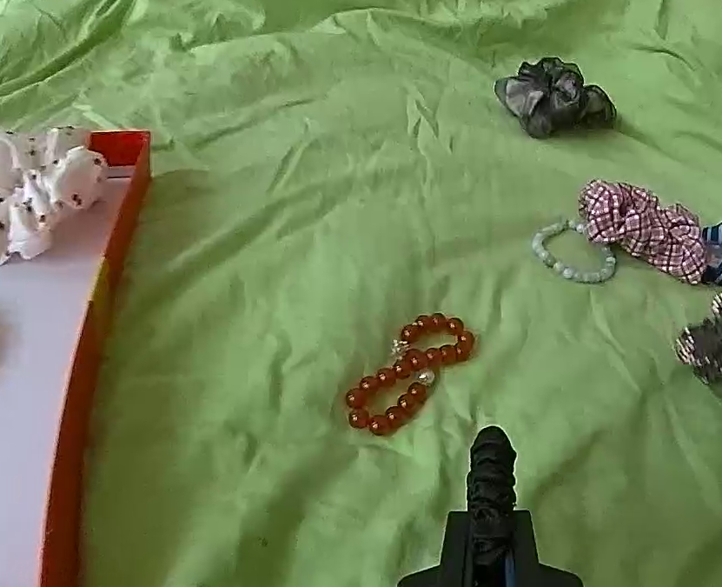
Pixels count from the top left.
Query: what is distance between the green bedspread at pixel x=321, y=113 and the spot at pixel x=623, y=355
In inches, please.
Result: Somewhere around 10.3 in.
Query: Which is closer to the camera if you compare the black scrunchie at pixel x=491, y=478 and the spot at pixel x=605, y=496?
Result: Closer: the black scrunchie at pixel x=491, y=478
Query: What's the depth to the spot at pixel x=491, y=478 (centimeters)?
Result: Somewhere near 12.4 cm.
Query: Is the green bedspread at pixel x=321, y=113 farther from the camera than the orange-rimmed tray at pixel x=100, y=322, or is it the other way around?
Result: That's the green bedspread.
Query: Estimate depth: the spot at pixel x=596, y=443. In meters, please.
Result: Looks like 0.193 m.
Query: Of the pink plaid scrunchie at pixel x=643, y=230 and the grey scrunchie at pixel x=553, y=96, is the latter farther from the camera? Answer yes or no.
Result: Yes.
